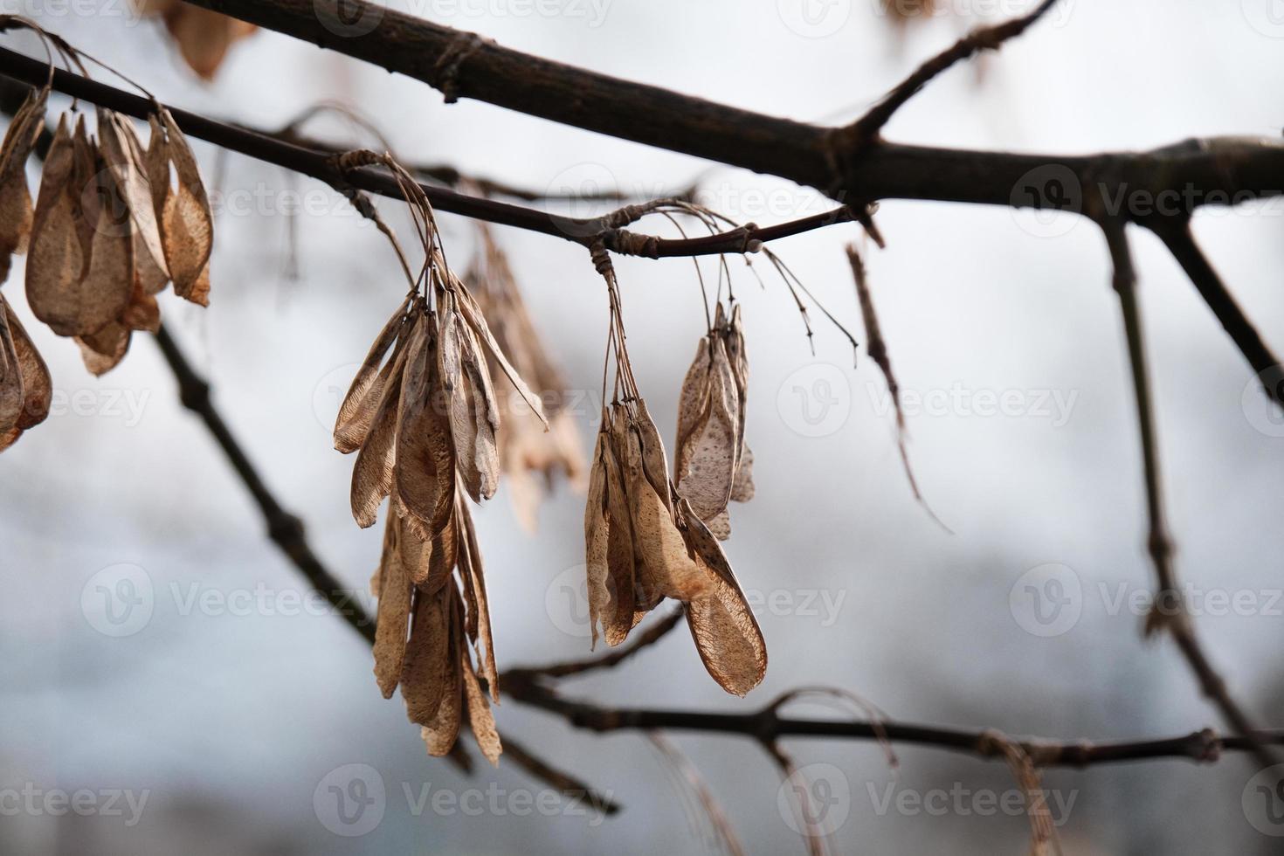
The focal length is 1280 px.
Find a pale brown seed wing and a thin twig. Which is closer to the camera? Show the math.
Pale brown seed wing: at (617, 553), depth ≈ 21.8 cm
Thin twig: at (887, 369), depth ≈ 25.3 cm
Compare the depths: 21.8 < 25.3
Closer to the camera: pale brown seed wing
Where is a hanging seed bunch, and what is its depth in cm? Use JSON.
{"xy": [426, 486], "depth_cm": 20.8}
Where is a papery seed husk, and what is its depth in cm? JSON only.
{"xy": [424, 442], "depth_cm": 21.0}
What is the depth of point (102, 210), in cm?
23.9
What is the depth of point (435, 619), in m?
0.233
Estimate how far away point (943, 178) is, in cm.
22.2
